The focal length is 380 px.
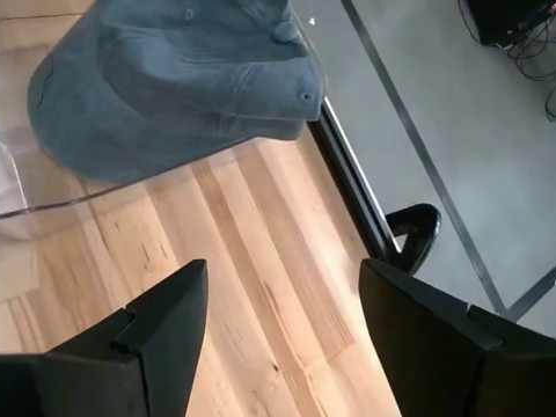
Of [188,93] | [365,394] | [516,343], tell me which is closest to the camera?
[516,343]

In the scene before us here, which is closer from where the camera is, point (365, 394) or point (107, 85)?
point (107, 85)

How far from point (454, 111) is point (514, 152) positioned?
48.3 cm

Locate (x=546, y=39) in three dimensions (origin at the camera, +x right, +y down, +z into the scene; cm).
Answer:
(182.6, -115.2, 266.5)

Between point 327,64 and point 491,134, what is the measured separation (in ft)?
3.616

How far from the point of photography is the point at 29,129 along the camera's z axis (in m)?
0.272

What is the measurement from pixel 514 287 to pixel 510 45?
1.608m

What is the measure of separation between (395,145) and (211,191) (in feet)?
5.261

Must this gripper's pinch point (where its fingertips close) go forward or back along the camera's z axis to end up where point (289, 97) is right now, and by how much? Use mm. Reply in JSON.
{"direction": "forward", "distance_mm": 101}

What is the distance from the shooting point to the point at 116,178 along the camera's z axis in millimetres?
281

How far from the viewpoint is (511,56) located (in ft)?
8.315

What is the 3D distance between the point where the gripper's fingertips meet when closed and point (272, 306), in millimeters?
228

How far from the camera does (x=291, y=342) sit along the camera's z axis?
1.073ft

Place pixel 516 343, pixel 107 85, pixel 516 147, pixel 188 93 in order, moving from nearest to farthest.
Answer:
pixel 516 343
pixel 188 93
pixel 107 85
pixel 516 147

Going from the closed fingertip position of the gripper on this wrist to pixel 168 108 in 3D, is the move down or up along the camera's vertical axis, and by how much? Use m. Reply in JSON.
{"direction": "up", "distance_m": 0.081}

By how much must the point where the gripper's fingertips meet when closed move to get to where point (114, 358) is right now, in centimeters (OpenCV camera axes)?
(-2.8, 0.3, -5.6)

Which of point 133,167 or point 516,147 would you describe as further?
point 516,147

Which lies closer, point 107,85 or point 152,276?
point 107,85

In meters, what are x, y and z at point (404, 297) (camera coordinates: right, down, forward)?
(0.027, 0.019, 0.082)

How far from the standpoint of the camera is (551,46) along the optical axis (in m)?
2.710

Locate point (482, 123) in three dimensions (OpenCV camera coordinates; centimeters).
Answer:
(114.2, -47.7, 216.6)

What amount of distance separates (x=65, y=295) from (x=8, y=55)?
0.634ft

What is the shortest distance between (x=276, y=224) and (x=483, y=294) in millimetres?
1758

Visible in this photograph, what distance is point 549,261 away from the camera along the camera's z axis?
209.8cm

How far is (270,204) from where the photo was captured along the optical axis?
0.355 m

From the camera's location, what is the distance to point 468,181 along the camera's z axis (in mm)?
1971

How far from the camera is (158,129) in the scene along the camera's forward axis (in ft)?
0.820
